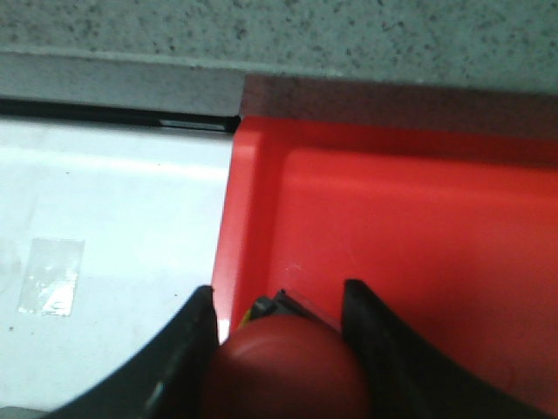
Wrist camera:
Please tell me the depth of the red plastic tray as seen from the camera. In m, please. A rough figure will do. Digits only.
0.23
